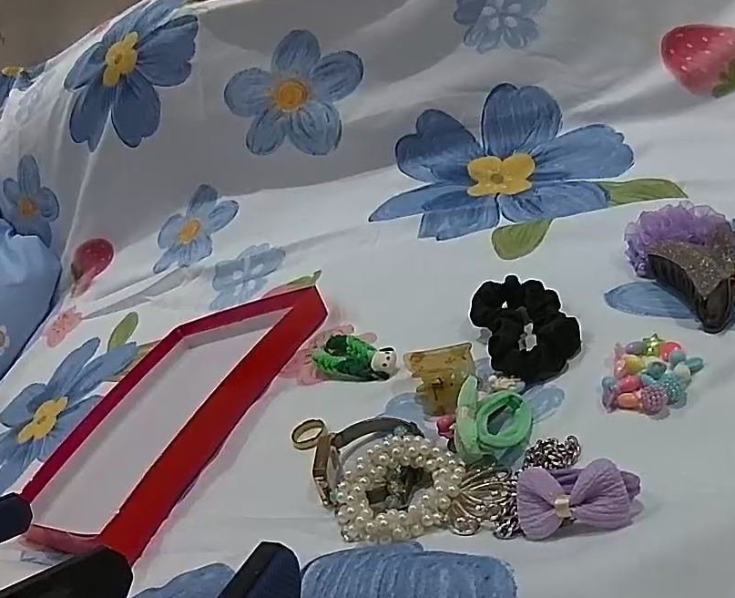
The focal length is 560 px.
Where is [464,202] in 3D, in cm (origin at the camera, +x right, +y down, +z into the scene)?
(9.8, -10.2, 58.2)

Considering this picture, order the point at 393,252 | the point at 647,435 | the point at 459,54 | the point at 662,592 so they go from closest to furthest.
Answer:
the point at 662,592 < the point at 647,435 < the point at 393,252 < the point at 459,54

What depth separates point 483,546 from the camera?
8.35 inches

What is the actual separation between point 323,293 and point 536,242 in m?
0.201

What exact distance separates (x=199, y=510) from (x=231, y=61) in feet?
1.932

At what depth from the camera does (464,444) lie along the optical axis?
24.9cm

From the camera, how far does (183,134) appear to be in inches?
29.38

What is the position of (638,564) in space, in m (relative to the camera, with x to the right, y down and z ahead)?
(0.090, 0.090, 0.159)

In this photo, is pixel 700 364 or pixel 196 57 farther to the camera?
pixel 196 57

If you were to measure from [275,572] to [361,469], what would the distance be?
0.547ft

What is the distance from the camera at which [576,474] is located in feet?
0.683

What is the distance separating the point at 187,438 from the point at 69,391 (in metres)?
0.372

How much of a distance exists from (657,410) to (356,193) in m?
0.502

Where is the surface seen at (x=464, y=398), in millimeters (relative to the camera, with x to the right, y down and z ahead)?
(48, 49, 271)

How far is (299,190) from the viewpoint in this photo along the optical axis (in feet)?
2.373

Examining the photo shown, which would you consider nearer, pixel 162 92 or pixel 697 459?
pixel 697 459

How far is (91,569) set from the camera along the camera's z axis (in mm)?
146

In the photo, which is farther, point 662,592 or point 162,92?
point 162,92

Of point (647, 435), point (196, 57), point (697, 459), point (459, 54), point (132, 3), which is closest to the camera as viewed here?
point (697, 459)

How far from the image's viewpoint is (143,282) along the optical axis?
763 mm

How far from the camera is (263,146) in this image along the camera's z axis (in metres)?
0.722

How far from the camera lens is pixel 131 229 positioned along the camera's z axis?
2.741 ft

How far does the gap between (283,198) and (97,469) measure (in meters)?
0.411
